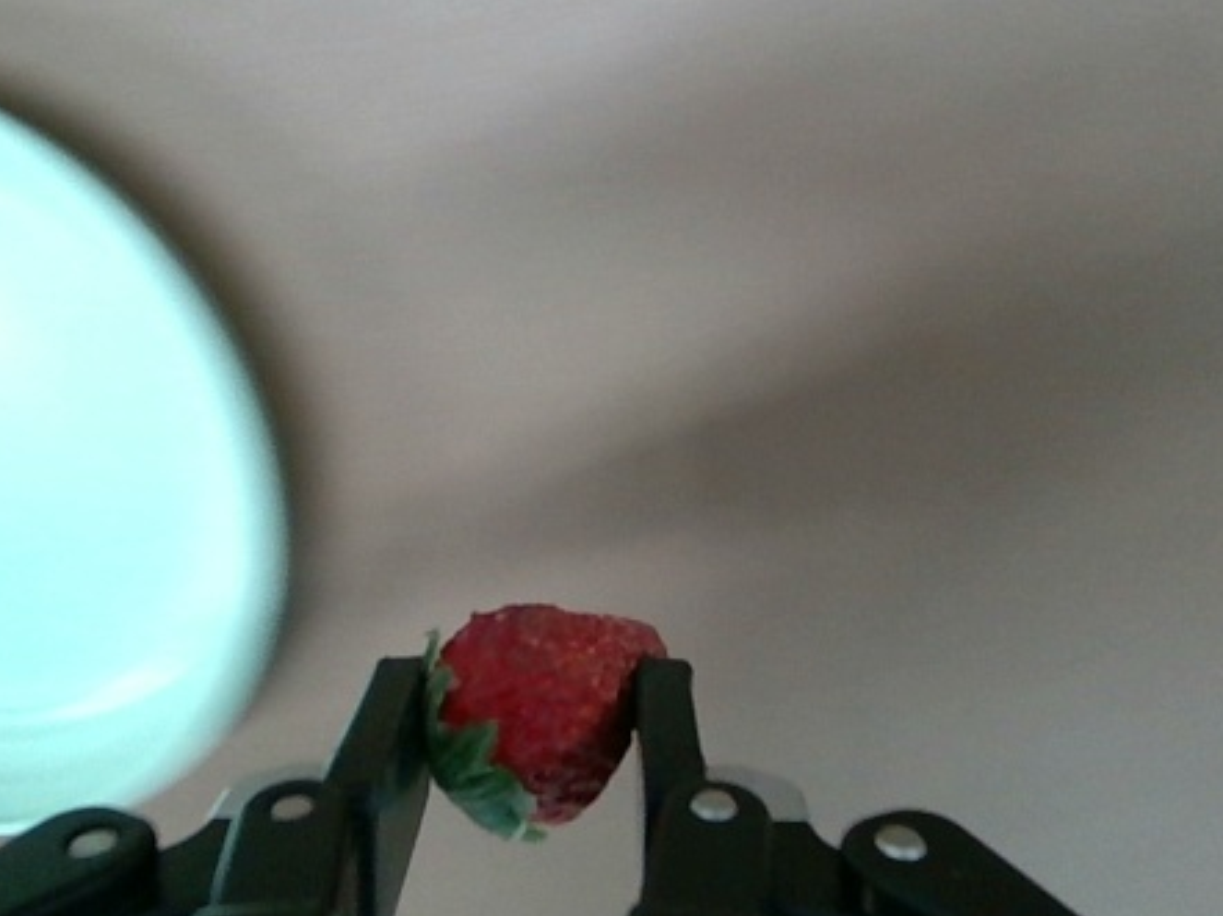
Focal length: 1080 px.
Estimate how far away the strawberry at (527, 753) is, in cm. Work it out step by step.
Actual size ≈ 3.1 cm
Opposite edges: (513, 836), (552, 607)
Size in pixels = √((552 − 513)² + (836 − 607)²) = 232 px
Depth = focal length × actual size ÷ size in pixels = 1080 × 3.1 ÷ 232 = 14.4 cm
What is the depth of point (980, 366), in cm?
23.0
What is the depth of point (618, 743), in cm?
15.1
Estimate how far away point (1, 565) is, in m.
0.274
